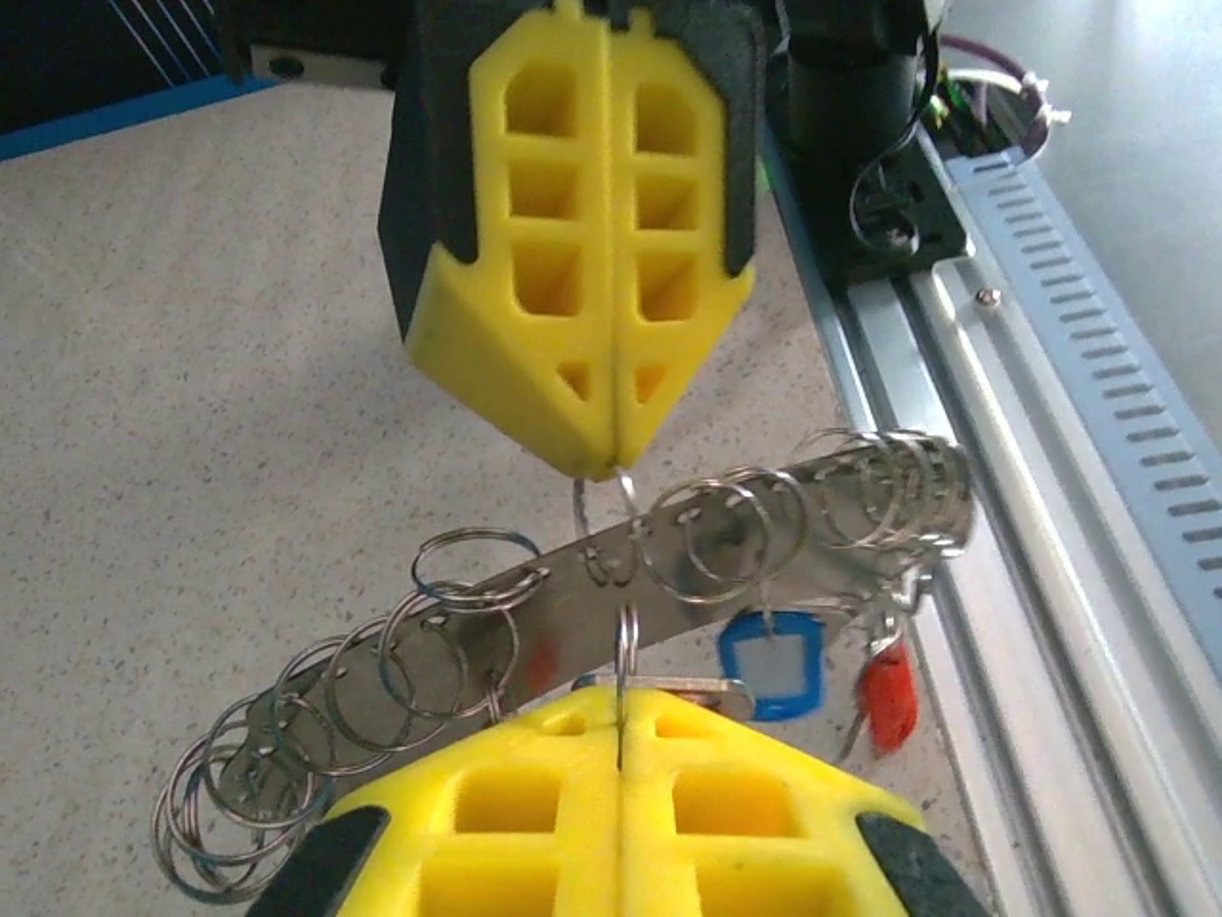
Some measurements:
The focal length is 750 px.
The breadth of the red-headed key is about 0.020 metres.
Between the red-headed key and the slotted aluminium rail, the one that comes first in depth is the red-headed key.
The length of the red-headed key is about 0.032 metres.
